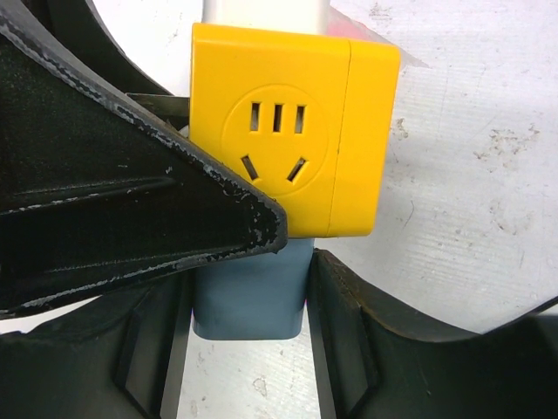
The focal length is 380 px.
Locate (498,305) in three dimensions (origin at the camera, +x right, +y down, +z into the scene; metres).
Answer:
(0.131, 0.057, 0.232)

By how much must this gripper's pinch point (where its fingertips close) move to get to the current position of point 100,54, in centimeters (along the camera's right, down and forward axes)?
(-6.4, -8.4, 0.7)

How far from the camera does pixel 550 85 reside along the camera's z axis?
246 millimetres

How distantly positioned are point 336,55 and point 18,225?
0.089 m

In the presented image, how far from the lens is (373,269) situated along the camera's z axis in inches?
10.27

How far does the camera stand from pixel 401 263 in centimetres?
25.5

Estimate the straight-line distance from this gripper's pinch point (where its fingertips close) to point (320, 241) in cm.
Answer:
13.5

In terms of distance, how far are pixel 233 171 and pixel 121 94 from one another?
0.108 feet

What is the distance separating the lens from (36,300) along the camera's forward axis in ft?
0.276

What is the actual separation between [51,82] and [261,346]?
238 mm

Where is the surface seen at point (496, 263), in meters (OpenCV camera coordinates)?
(0.132, 0.033, 0.237)

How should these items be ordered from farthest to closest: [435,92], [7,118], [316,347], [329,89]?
[435,92] > [316,347] > [329,89] > [7,118]

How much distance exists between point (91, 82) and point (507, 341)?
8.5cm

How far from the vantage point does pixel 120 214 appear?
0.303 ft

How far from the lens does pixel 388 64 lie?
0.335ft

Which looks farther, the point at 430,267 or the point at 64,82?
the point at 430,267

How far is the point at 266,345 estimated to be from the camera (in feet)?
0.904

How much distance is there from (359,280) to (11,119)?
0.093 meters

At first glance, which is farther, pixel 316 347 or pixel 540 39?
pixel 540 39

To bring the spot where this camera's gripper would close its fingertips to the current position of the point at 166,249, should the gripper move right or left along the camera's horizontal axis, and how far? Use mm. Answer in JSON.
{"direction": "left", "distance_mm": 18}

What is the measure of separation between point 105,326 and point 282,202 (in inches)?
2.25

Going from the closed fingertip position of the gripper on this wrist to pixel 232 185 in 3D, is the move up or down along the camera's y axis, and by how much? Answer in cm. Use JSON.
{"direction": "up", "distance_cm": 2.4}

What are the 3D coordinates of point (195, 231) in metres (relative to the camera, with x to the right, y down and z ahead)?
(-0.022, 0.006, 0.099)

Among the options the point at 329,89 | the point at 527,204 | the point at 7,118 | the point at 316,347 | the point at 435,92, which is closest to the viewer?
the point at 7,118

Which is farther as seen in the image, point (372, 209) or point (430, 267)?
point (430, 267)

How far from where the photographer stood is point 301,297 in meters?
0.133

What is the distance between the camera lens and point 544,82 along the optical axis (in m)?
0.248
